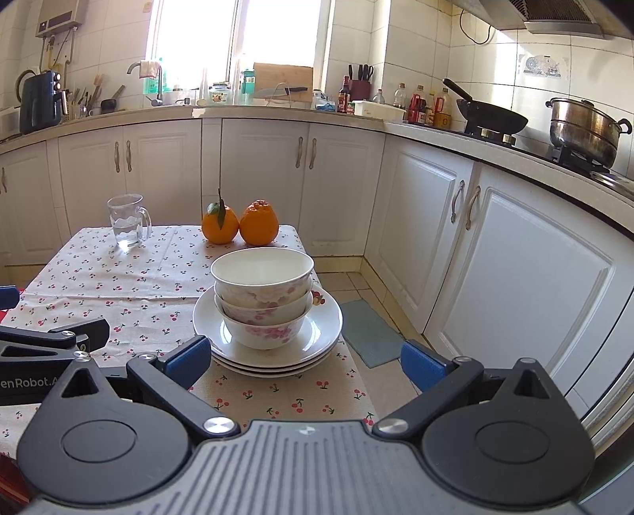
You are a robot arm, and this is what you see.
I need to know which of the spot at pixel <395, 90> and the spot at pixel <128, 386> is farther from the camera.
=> the spot at pixel <395, 90>
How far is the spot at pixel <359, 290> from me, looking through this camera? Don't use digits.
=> one hundred fifty centimetres
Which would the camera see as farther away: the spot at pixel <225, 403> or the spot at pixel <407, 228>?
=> the spot at pixel <407, 228>
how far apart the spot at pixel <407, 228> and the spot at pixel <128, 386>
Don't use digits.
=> one hundred twenty-two centimetres
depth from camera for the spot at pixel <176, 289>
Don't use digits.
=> forty-five centimetres
